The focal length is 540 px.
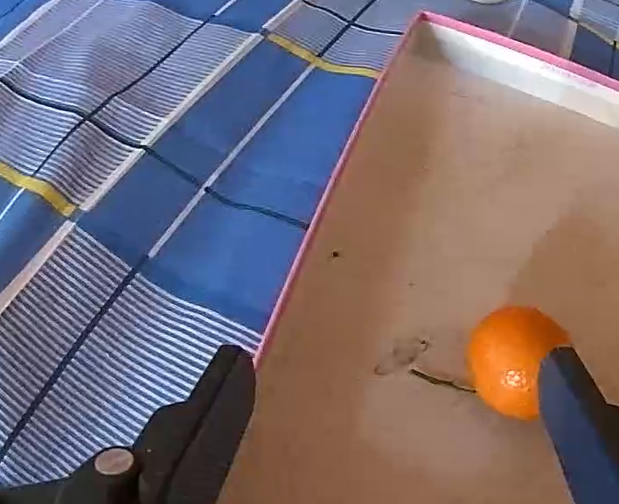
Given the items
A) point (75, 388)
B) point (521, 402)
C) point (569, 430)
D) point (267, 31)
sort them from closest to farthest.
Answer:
1. point (569, 430)
2. point (521, 402)
3. point (75, 388)
4. point (267, 31)

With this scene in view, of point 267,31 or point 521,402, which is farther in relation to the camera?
point 267,31

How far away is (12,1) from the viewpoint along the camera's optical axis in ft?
1.084

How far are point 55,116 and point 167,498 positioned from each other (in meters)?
0.241

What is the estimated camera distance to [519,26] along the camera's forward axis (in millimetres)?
321

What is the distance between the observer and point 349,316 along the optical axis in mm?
199

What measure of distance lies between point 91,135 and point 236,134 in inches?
2.93

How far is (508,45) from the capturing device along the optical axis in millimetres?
266

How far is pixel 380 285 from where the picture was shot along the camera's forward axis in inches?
8.18

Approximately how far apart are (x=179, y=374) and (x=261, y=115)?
0.447 ft

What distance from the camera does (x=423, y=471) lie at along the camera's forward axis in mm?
168

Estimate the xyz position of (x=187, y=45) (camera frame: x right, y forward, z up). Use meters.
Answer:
(-0.075, 0.293, 0.118)

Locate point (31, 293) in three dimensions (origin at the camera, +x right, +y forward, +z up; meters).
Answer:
(-0.114, 0.198, -0.018)

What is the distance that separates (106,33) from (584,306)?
1.007 feet

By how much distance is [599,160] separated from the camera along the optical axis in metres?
0.257

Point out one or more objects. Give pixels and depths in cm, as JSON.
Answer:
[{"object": "pink-rimmed shallow tray", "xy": [541, 75], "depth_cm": 27.0}]

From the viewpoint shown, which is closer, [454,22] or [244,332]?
[244,332]

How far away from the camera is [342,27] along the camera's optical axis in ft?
1.018
